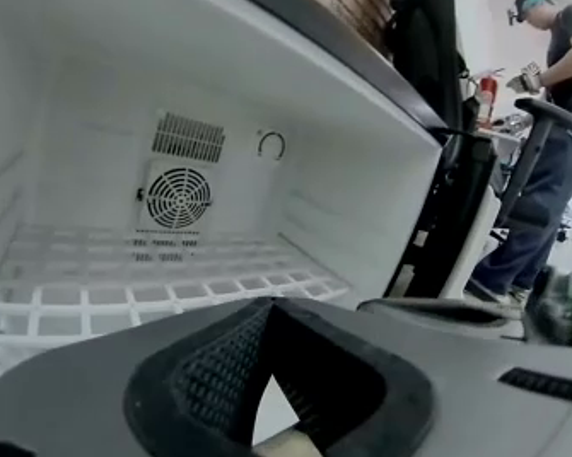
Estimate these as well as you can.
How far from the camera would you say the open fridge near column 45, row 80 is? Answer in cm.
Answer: The depth is 16.5 centimeters.
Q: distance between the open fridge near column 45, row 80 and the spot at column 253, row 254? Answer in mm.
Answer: Approximately 316 millimeters.
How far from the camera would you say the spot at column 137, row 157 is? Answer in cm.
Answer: The depth is 26.1 centimeters.
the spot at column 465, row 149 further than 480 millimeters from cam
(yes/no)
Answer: No
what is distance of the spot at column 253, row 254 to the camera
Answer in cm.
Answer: Close to 34.5 centimeters.
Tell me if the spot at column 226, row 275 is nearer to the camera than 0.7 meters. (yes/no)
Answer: Yes
